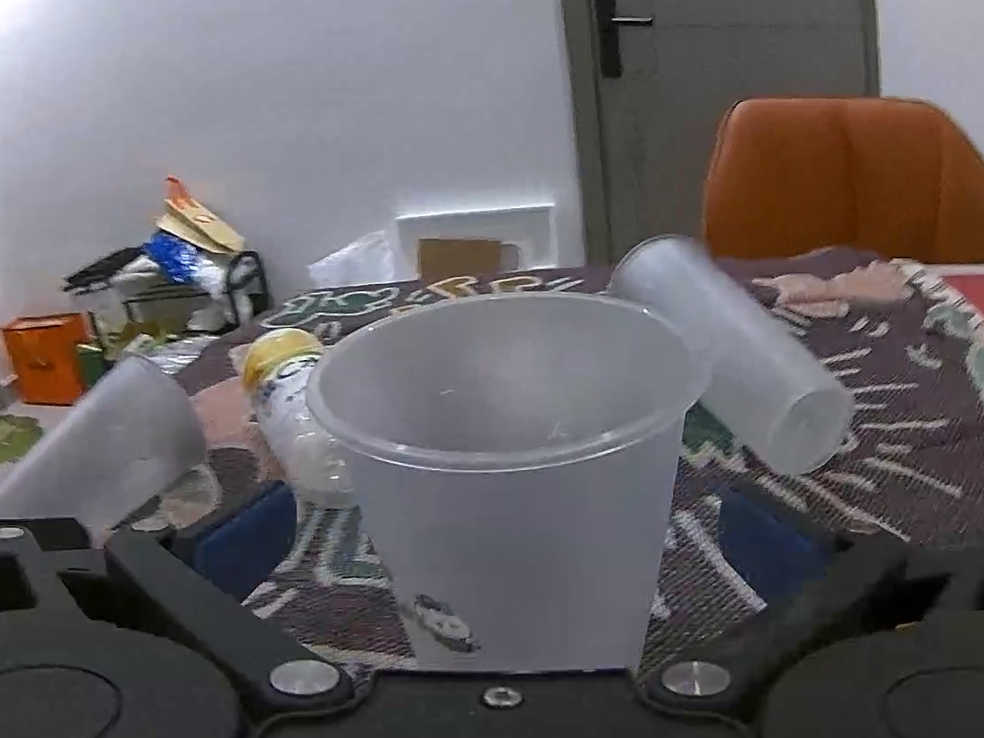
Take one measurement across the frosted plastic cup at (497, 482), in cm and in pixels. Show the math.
True size ≈ 6.3 cm
Edge pixels: (354, 482), (673, 482)
Apparent size = 673 − 354 = 319 px
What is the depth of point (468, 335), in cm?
16.9
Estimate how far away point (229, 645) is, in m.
0.060
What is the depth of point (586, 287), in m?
0.605
